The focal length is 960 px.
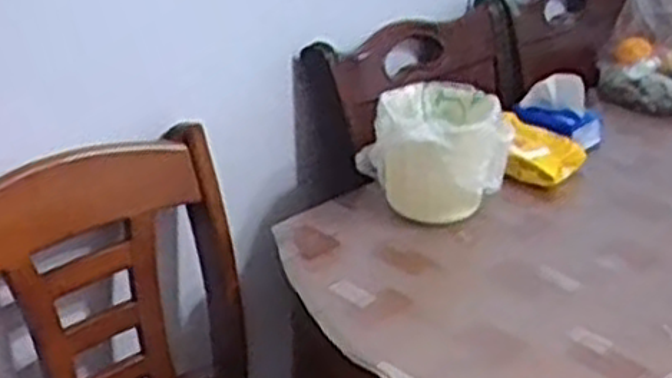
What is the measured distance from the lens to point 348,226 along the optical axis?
128.9cm

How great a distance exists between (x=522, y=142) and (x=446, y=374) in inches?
20.69

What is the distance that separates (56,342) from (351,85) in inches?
21.20

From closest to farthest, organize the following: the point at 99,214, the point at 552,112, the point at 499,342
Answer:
the point at 499,342 < the point at 99,214 < the point at 552,112

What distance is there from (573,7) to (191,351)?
0.93 metres

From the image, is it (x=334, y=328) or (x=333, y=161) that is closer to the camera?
(x=334, y=328)

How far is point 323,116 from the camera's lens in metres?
1.42

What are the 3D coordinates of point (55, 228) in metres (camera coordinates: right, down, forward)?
(-0.342, 0.049, 1.184)

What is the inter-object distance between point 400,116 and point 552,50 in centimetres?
47.1

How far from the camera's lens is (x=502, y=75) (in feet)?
5.23

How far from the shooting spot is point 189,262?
1.35 metres

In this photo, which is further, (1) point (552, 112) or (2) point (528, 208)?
(1) point (552, 112)

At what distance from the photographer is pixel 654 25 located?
1.62m

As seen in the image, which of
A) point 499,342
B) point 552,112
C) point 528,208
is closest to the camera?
point 499,342

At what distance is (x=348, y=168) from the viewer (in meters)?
1.42

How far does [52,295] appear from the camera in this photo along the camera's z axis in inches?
46.74

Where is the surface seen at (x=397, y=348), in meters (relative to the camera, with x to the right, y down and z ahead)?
(0.070, 0.180, 1.073)

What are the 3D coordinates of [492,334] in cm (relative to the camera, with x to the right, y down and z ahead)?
(18.1, 16.8, 109.4)

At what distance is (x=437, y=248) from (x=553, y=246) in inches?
6.17

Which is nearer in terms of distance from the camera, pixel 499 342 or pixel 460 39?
pixel 499 342

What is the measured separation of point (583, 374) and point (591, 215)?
384 millimetres

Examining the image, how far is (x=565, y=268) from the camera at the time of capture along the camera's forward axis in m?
1.22

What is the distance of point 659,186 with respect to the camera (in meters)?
1.41
